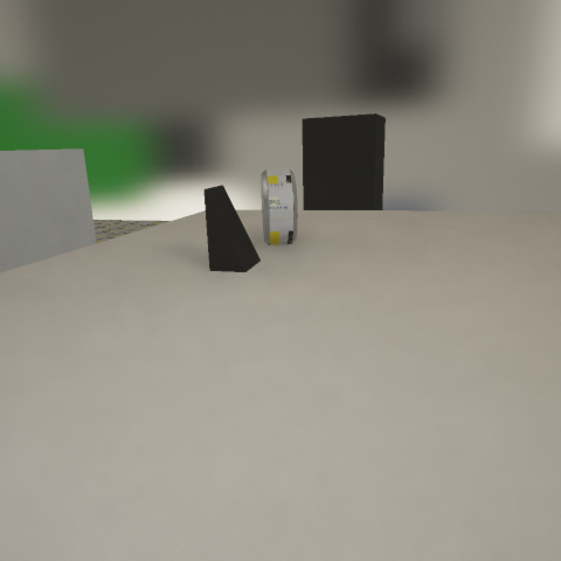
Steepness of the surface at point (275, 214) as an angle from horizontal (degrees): 87
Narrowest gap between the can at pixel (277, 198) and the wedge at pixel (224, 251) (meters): 0.04
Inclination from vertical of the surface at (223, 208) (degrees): 25
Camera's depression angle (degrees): 16
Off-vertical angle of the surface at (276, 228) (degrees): 25
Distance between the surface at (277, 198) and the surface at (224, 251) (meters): 0.10
